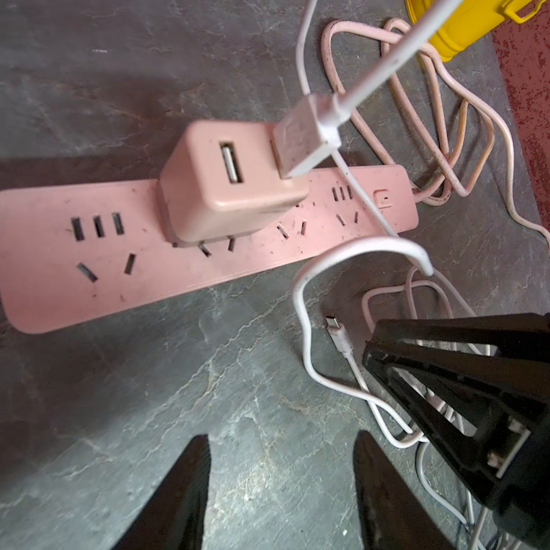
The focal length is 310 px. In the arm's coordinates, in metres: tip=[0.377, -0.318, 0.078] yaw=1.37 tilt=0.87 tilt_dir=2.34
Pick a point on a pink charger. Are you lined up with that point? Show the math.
Pink charger: pixel (226, 191)
Going straight down, the gripper lands at: (206, 410)
Offset right in the picture ≈ -0.025 m (as if seen from straight overhead; perspective puts the point's pixel right of the landing spot)
Offset up in the picture ≈ 0.069 m
Picture right, in the arm's axes = (cos(yaw), sin(yaw)) = (cos(1.37), sin(1.37)) = (0.199, 0.980)
Picture up, in the arm's axes = (-sin(yaw), cos(yaw)) = (-0.980, 0.199)
Move = offset right × picture right + offset up × picture up = -0.025 × (0.199, 0.980) + 0.069 × (-0.980, 0.199) = (-0.073, -0.011) m
New position = tip + move = (0.377, -0.318) + (-0.073, -0.011) = (0.304, -0.329) m
Distance to move = √((-0.073)² + (-0.011)²) = 0.074 m
Lined up (within 0.02 m)? 0.074 ≥ 0.02, so no
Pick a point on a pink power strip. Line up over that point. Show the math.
Pink power strip: pixel (111, 266)
Going straight down, the gripper lands at: (206, 410)
Offset right in the picture ≈ -0.049 m
Offset up in the picture ≈ 0.054 m
Picture right, in the arm's axes = (cos(yaw), sin(yaw)) = (cos(1.37), sin(1.37)) = (0.199, 0.980)
Picture up, in the arm's axes = (-sin(yaw), cos(yaw)) = (-0.980, 0.199)
Move = offset right × picture right + offset up × picture up = -0.049 × (0.199, 0.980) + 0.054 × (-0.980, 0.199) = (-0.063, -0.037) m
New position = tip + move = (0.377, -0.318) + (-0.063, -0.037) = (0.314, -0.355) m
Distance to move = √((-0.063)² + (-0.037)²) = 0.073 m
Already lined up (within 0.02 m)? 0.073 ≥ 0.02, so no
